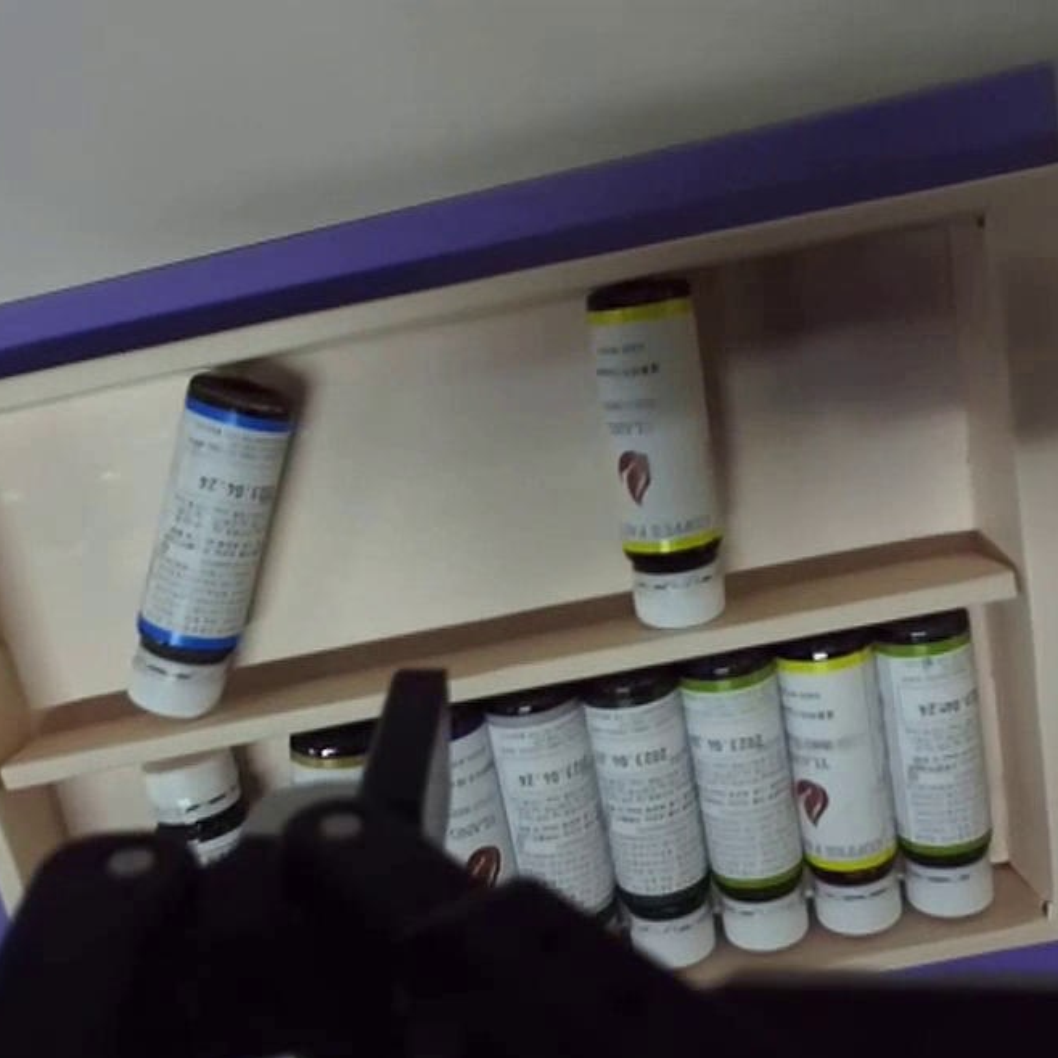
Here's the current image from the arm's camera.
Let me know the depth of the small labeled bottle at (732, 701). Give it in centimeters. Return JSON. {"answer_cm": 28.4}
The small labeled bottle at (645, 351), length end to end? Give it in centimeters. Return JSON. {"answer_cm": 8.0}
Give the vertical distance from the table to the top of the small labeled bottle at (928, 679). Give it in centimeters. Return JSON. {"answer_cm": 2.6}
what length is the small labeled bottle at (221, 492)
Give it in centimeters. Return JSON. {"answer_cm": 8.0}
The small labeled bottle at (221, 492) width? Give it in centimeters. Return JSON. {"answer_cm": 2.2}
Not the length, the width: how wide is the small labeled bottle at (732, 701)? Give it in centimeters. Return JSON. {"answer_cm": 2.3}
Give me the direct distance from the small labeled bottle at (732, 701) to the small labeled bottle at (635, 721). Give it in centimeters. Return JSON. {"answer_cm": 2.4}
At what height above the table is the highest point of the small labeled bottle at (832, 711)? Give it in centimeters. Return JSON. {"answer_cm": 2.5}
